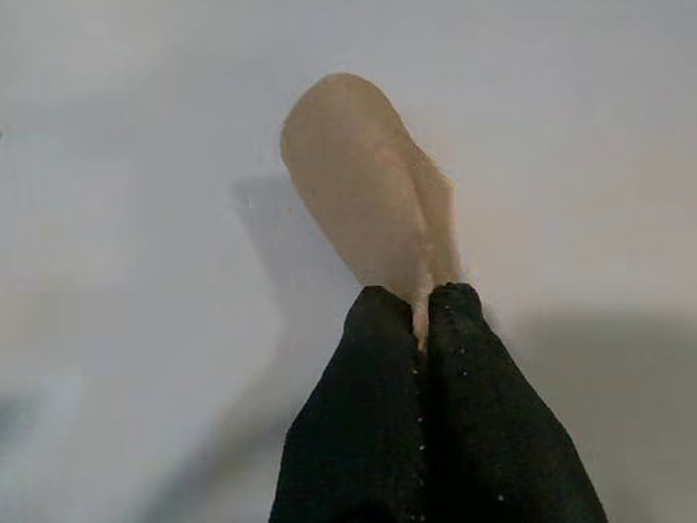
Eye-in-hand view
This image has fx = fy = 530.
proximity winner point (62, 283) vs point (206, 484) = point (206, 484)
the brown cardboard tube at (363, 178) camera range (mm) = 109
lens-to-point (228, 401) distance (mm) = 105
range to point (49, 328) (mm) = 118
